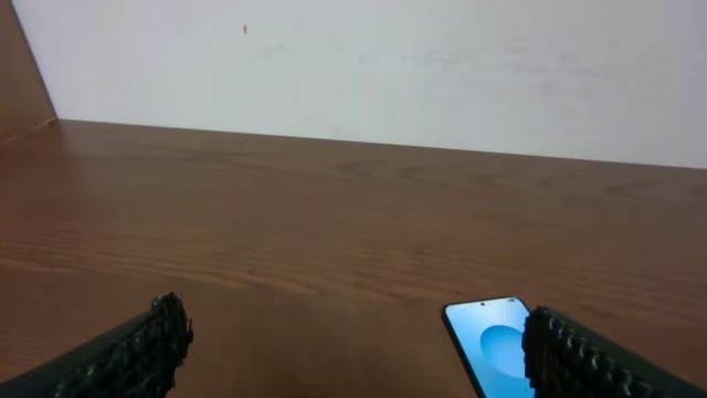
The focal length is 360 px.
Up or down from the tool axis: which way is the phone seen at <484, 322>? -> Down.
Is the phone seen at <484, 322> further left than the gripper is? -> Nope.
